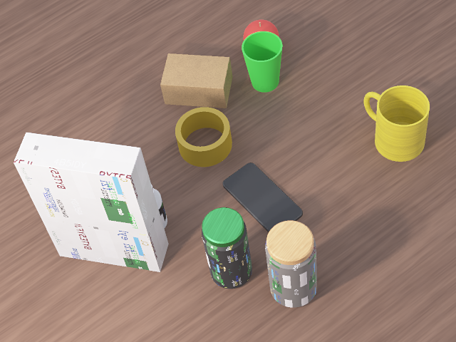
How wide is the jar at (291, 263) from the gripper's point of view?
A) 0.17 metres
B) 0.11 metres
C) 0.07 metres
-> C) 0.07 metres
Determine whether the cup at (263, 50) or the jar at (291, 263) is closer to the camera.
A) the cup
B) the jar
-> B) the jar
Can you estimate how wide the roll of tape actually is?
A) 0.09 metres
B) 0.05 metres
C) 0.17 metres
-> A) 0.09 metres
